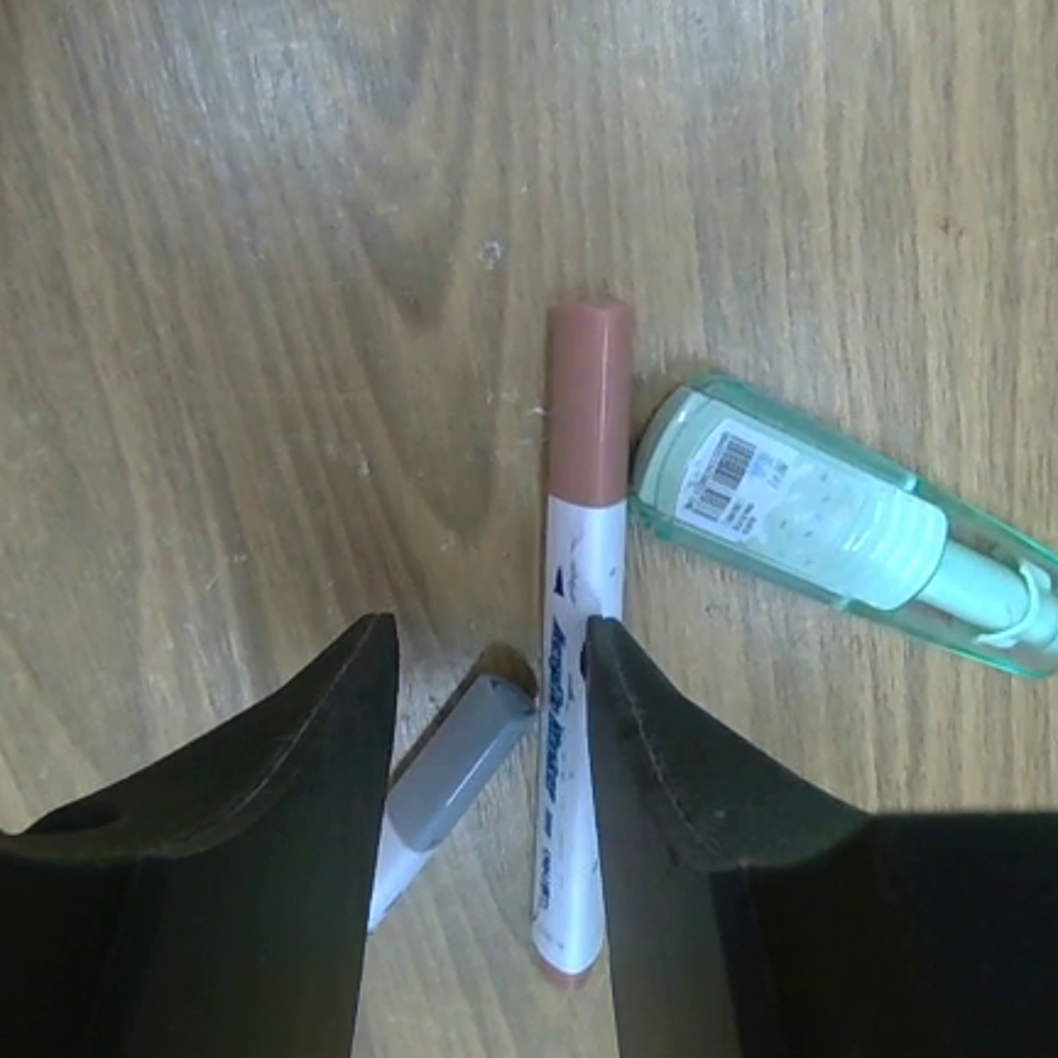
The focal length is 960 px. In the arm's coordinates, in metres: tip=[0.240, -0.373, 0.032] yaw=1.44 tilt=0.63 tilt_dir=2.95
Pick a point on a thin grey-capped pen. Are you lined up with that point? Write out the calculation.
Thin grey-capped pen: at (446, 765)
Where the gripper would land if lowered vertically: (489, 607)
Gap right in the picture: about -0.008 m
Gap up in the picture: about -0.026 m
Picture right, in the arm's axes = (cos(yaw), sin(yaw)) = (cos(1.44), sin(1.44)) = (0.130, 0.991)
Picture up, in the arm's axes = (-sin(yaw), cos(yaw)) = (-0.991, 0.130)
Move = gap right * picture right + gap up * picture up = -0.008 * (0.130, 0.991) + (-0.026) * (-0.991, 0.130) = (0.025, -0.011) m
Goal = tip + move = (0.240, -0.373) + (0.025, -0.011) = (0.265, -0.384) m
Distance to move = sqrt(0.025^2 + (-0.011)^2) = 0.027 m
Lined up (within 0.02 m)? 0.027 >= 0.02, so no
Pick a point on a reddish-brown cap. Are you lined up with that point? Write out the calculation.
Reddish-brown cap: at (591, 402)
Where the gripper would land if lowered vertically: (489, 607)
Gap right in the picture: about 0.017 m
Gap up in the picture: about 0.035 m
Picture right, in the arm's axes = (cos(yaw), sin(yaw)) = (cos(1.44), sin(1.44)) = (0.130, 0.991)
Picture up, in the arm's axes = (-sin(yaw), cos(yaw)) = (-0.991, 0.130)
Move = gap right * picture right + gap up * picture up = 0.017 * (0.130, 0.991) + 0.035 * (-0.991, 0.130) = (-0.032, 0.021) m
Goal = tip + move = (0.240, -0.373) + (-0.032, 0.021) = (0.208, -0.352) m
Distance to move = sqrt((-0.032)^2 + 0.021^2) = 0.038 m
Lined up (within 0.02 m)? 0.038 >= 0.02, so no
